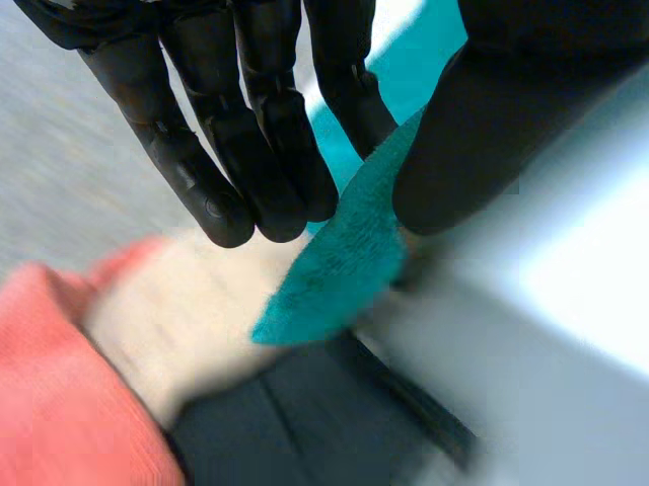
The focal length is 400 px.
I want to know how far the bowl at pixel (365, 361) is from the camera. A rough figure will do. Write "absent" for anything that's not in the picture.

absent

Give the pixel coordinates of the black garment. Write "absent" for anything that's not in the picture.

(304, 425)

